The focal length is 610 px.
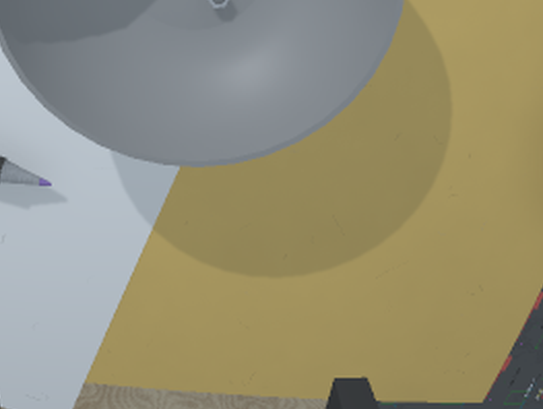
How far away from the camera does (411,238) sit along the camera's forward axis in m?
0.387

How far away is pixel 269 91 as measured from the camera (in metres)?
0.301

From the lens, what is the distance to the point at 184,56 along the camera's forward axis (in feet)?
1.004

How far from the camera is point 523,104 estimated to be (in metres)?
0.351

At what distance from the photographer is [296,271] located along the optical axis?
388mm
